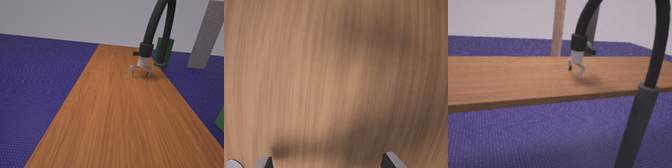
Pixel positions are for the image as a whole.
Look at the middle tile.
[request] If the gripper were to line up with the coin near (235, 167), would it shift left or right?
[reply] Left
[request] How far should the end effector advance along its axis to be level with the coin near (235, 167)? Write numbers in words.
[reply] One centimetre
[request] Robot, how far up or down in your own frame do you need to shift to line up with the coin near (235, 167)? Write numbers in words.
[reply] Two centimetres down
